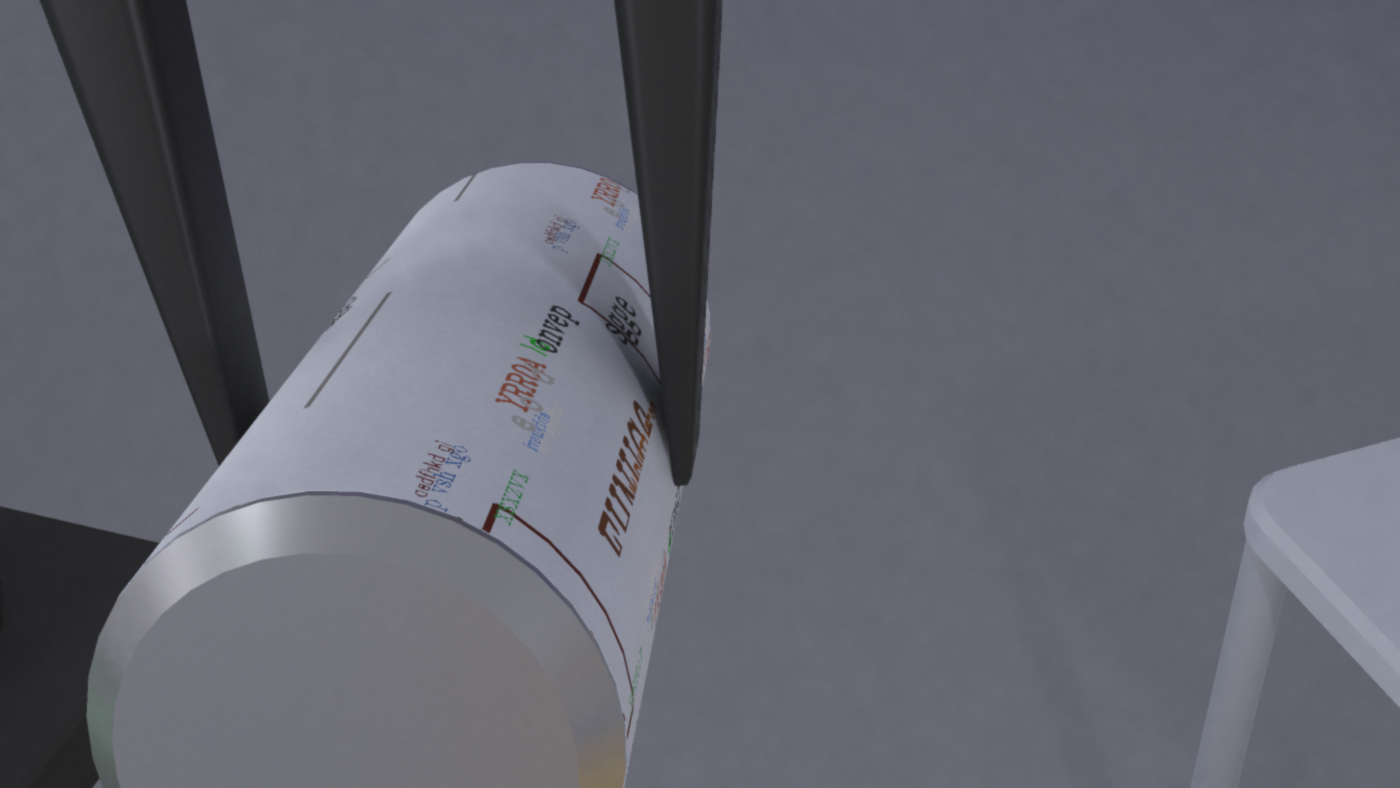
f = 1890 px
**Distance of the can located at 423,527 from the lens? A rough figure will do. Use a full sentence.**
The can located at 423,527 lies at roughly 174 mm from the camera.

**What's the distance to pixel 583,256 from the camera position? A rough figure will do. Use a full sentence.**
The distance between the camera and pixel 583,256 comes out to 254 mm.

**Pixel 132,349 is how far from the camera? A rough figure will do. Tell me briefly.**
The distance between the lens and pixel 132,349 is 1995 mm.

